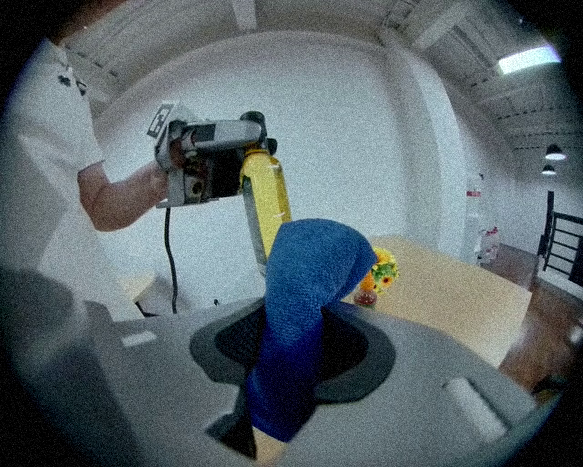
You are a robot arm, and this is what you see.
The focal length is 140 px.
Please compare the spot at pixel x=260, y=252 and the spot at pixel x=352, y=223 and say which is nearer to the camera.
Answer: spot at pixel x=260, y=252
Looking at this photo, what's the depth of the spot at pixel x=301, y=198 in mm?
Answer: 894
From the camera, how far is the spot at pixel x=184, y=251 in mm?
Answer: 906
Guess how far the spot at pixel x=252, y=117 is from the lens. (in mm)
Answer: 121
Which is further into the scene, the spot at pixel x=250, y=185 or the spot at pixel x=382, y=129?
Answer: spot at pixel x=382, y=129
